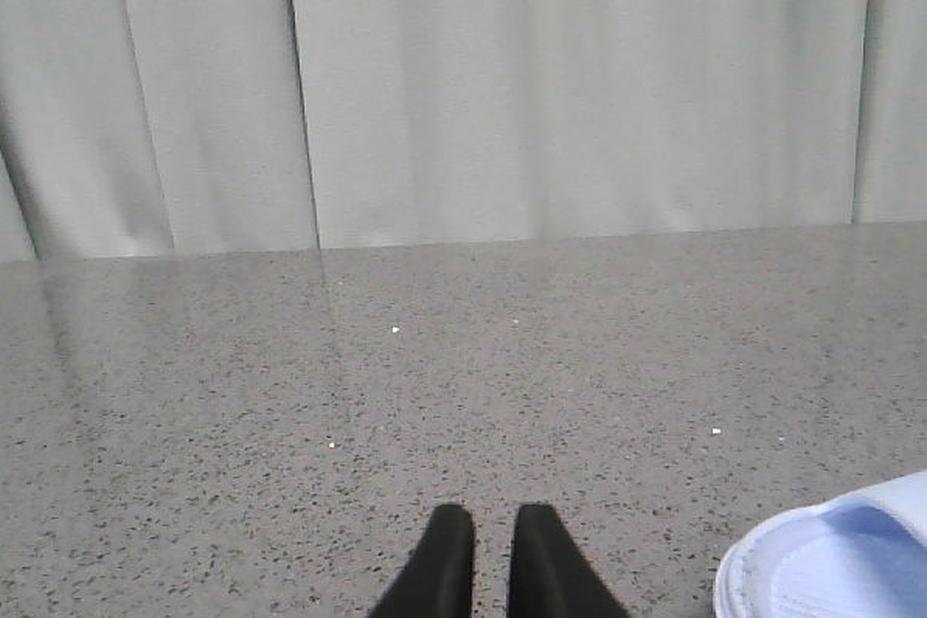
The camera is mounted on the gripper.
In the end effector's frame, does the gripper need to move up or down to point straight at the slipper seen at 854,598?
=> Down.
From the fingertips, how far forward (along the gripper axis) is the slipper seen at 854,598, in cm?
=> 7 cm.
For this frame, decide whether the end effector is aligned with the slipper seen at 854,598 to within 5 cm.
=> Nope.
